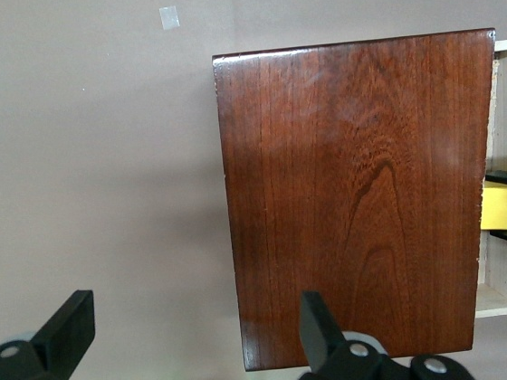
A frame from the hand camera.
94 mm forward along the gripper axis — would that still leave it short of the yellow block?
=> yes
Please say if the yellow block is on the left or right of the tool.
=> right
